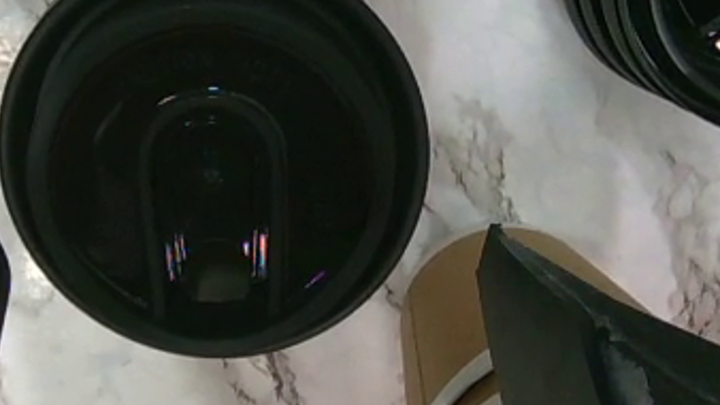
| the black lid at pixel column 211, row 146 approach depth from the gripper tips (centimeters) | 2 |
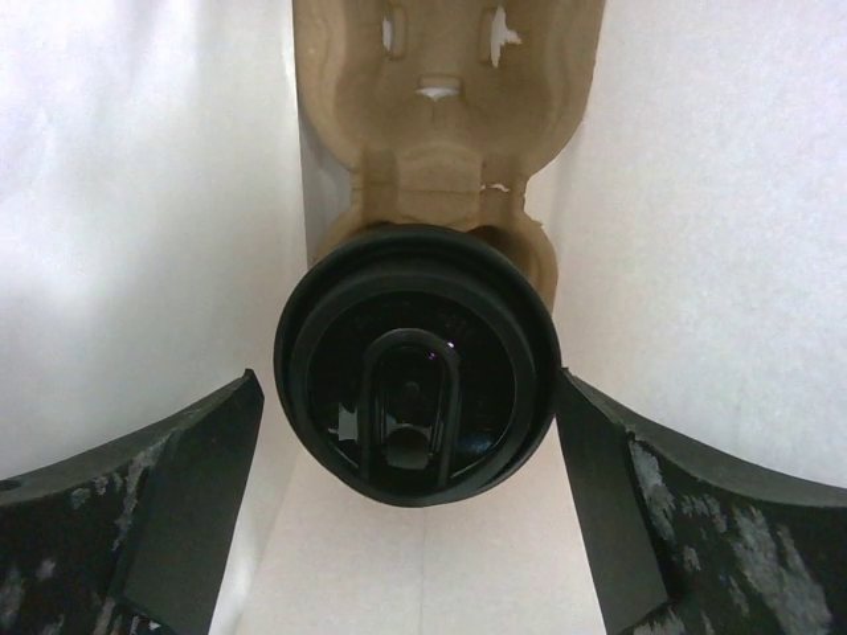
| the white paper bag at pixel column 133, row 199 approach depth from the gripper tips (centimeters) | 8 |
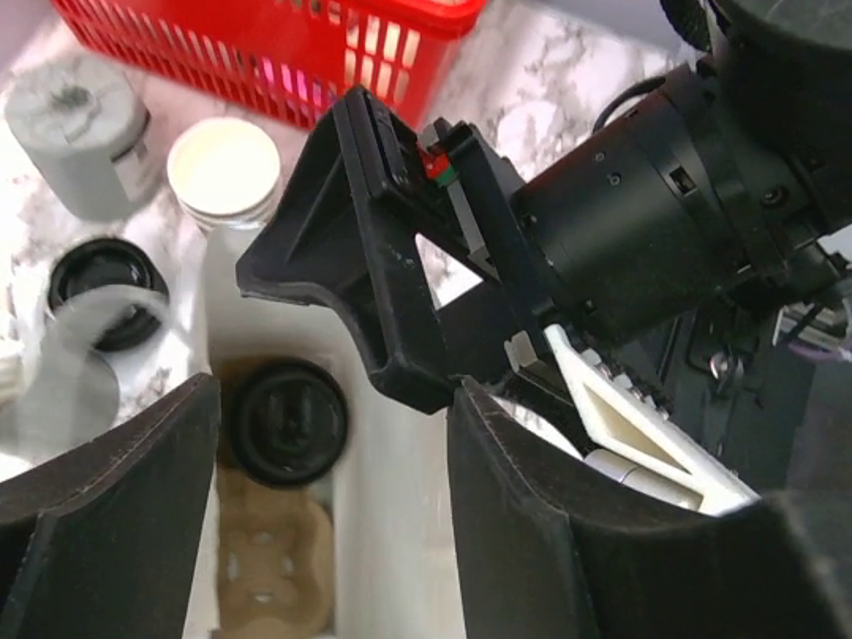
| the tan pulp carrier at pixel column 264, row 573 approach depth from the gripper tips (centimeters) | 7 |
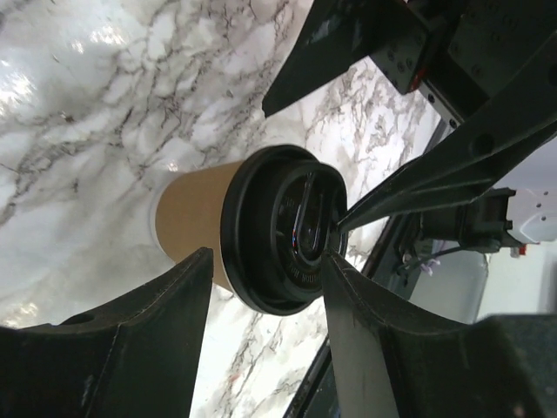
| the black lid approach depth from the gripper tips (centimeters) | 1 |
